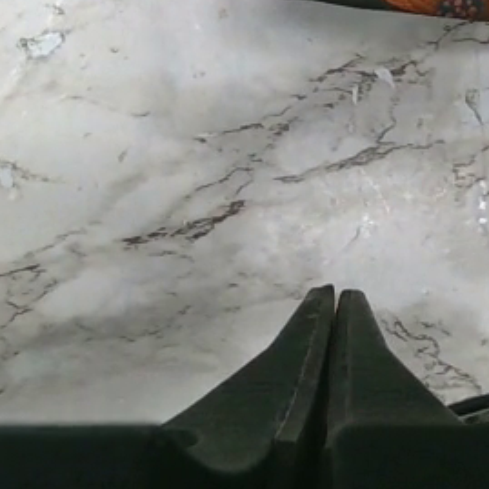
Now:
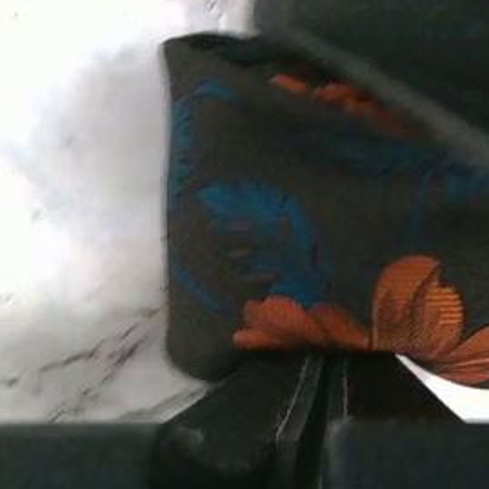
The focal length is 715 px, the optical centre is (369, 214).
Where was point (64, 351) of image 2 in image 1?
[240, 120]
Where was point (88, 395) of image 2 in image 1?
[254, 158]
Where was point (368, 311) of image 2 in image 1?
moved
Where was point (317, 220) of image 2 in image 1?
moved
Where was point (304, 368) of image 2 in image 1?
on the gripper
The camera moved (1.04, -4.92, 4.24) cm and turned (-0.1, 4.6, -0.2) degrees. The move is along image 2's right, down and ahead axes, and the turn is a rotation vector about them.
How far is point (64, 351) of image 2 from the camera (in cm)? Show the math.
Same point in image 1: (240, 120)
Lens distortion: small
Without the rotation = (240, 120) rotated by (0.1, -4.6, 0.2) degrees = (180, 116)
Shift in y = 116 - 351 = -235 px
Pixels from centre = 116 - 214 = -98 px
Depth = (focal length · move down - pixels from centre · move ahead) / shift = (715 · (-4.92) - (-98) · 4.24) / (-235) = (-3517.8 - (-415.52)) / (-235) = -3102.28 / (-235) = 13.2 cm
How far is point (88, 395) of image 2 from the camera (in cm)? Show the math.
Same point in image 1: (254, 158)
Lens distortion: small
Without the rotation = (254, 158) rotated by (0.1, -4.6, 0.2) degrees = (194, 155)
Shift in y = 155 - 395 = -240 px
Pixels from centre = 155 - 214 = -59 px
Depth = (focal length · move down - pixels from centre · move ahead) / shift = (715 · (-4.92) - (-59) · 4.24) / (-240) = (-3517.8 - (-250.16)) / (-240) = -3267.64 / (-240) = 13.6 cm
